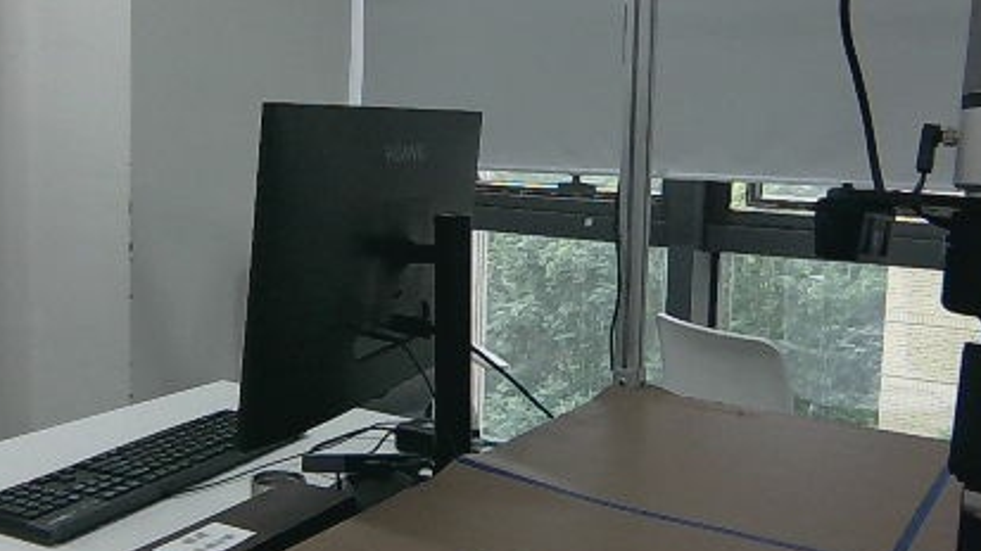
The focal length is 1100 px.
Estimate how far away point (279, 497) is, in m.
1.07
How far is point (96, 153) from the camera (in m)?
2.39
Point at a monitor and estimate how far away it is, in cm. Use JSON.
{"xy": [364, 188], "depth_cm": 114.4}
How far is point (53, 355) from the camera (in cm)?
248.9
